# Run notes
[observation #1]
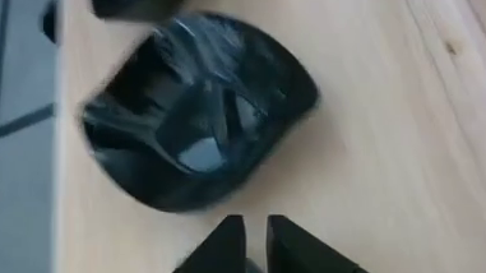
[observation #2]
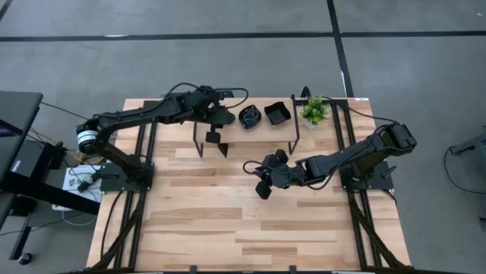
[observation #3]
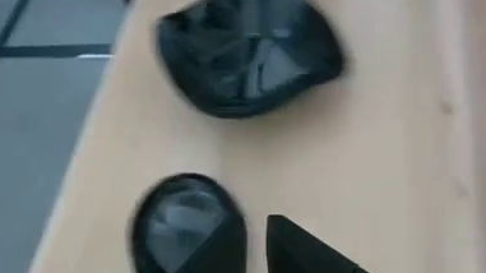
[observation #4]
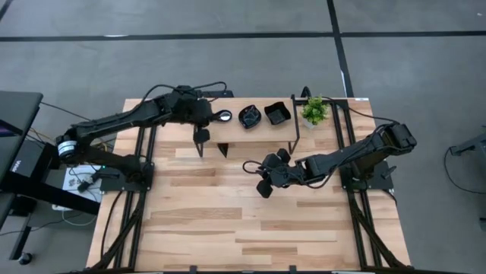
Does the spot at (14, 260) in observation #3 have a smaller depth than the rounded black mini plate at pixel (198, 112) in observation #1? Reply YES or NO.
NO

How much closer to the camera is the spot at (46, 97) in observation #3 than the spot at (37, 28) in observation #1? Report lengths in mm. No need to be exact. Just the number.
391

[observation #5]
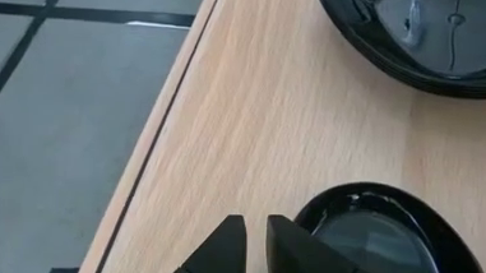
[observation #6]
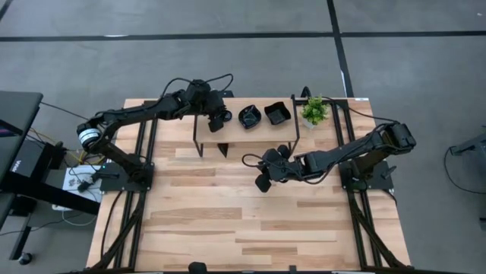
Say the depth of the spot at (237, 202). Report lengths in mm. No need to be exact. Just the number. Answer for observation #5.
141

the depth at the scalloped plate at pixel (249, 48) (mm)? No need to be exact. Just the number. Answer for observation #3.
229

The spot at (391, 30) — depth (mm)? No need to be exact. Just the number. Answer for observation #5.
139

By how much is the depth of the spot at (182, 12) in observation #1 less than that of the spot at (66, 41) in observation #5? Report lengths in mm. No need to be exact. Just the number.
1615

